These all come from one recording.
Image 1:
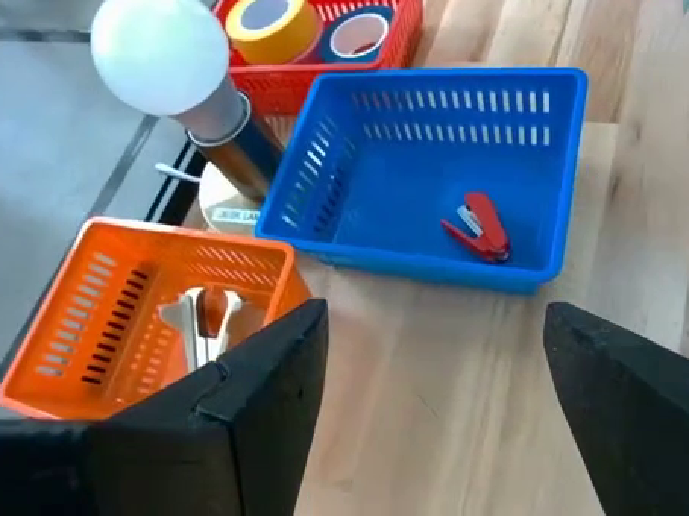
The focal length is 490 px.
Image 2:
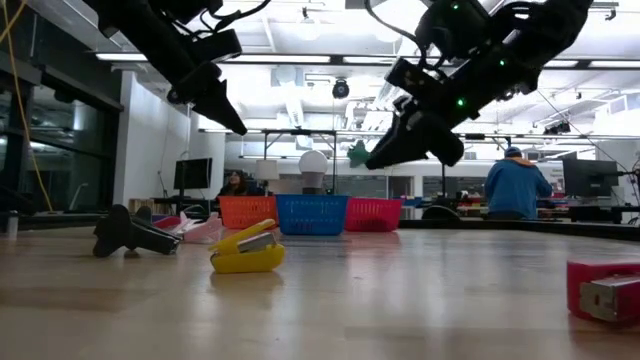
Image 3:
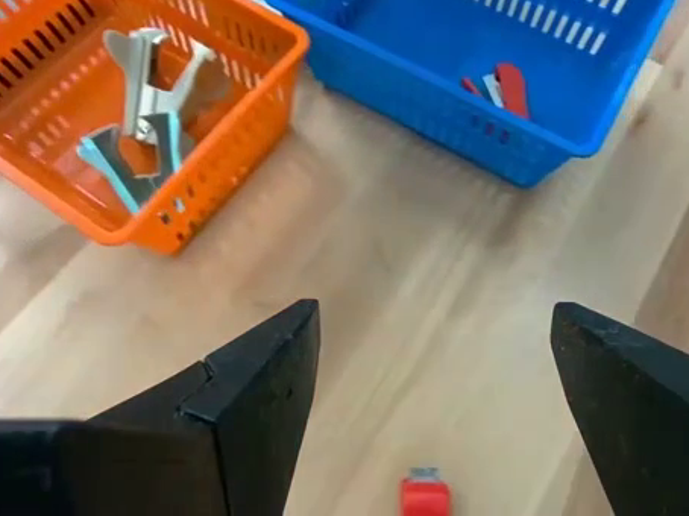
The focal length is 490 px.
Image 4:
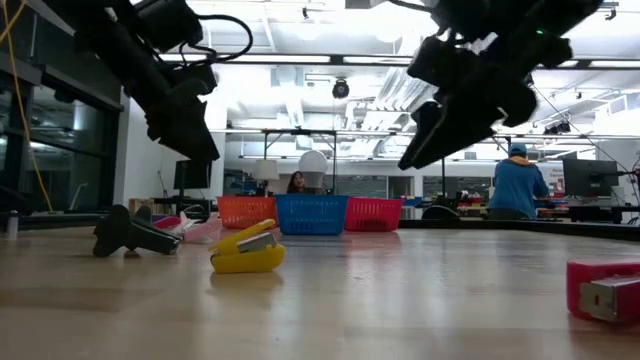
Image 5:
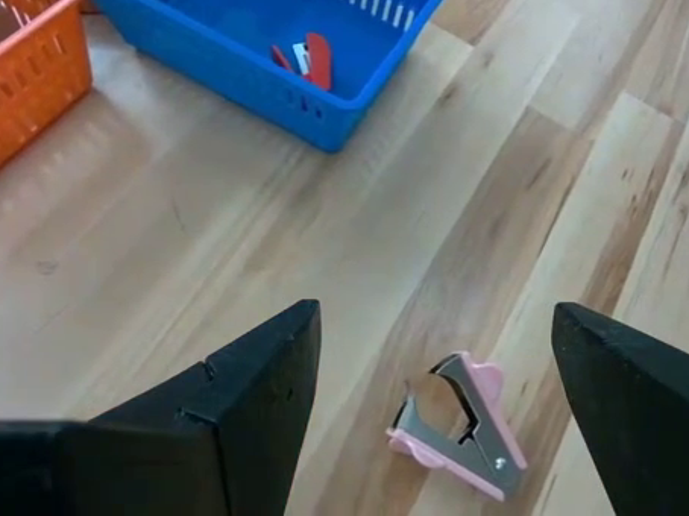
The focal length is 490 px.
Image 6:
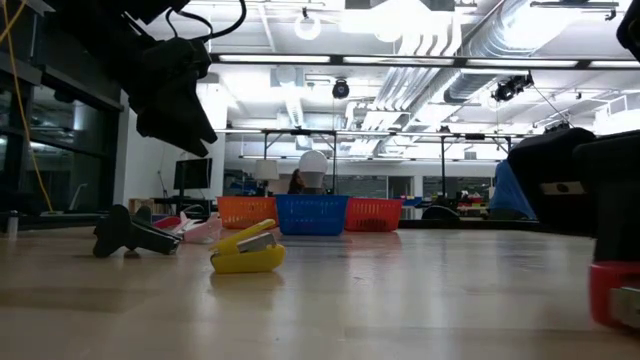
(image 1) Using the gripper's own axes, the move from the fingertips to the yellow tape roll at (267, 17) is 101mm to the left, 90mm up and 283mm forward.
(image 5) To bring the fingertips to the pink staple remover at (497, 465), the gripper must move 30mm to the right, 93mm down and 58mm forward.
